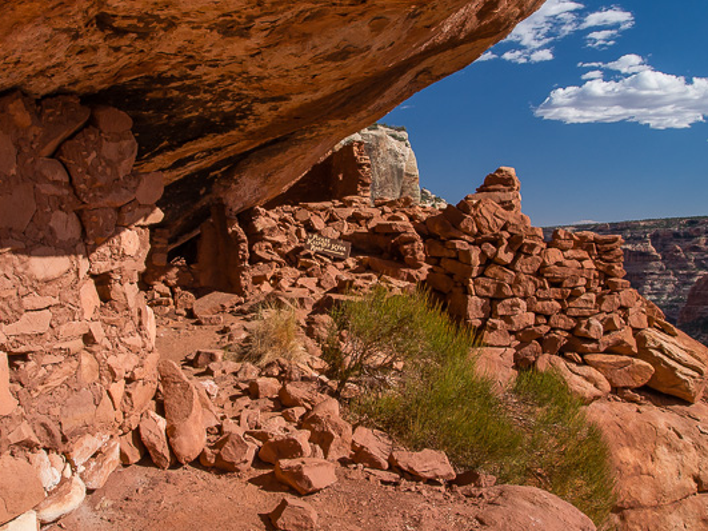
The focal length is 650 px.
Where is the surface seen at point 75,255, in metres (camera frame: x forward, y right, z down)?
(3.32, -1.46, -0.05)

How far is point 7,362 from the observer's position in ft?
9.60

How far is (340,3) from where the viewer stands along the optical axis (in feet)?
10.4

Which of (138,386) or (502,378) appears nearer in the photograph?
(138,386)

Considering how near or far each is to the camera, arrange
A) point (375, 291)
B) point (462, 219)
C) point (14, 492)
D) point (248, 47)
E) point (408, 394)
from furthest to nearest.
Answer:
point (462, 219)
point (375, 291)
point (408, 394)
point (248, 47)
point (14, 492)

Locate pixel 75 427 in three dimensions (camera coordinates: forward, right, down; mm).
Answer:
(3146, -1380, 801)

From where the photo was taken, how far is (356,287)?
24.3ft

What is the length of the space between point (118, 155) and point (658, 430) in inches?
235

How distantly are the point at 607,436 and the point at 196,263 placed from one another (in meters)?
4.91

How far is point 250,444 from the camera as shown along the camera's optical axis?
3.73 meters

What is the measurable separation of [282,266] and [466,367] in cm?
353

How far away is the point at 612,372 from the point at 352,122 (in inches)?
160

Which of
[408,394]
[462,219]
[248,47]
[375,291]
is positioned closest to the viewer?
[248,47]

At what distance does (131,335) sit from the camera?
3.62 metres

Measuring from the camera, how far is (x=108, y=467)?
131 inches

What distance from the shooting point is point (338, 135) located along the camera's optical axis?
6.59 m

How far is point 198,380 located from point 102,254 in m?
1.42

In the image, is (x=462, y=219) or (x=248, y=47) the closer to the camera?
(x=248, y=47)

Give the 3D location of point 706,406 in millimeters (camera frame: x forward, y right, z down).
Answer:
(7750, 4001, 1602)

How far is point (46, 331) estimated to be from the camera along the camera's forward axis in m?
3.11

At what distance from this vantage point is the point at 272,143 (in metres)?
6.23

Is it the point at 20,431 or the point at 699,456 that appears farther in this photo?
the point at 699,456

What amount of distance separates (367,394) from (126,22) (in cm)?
298
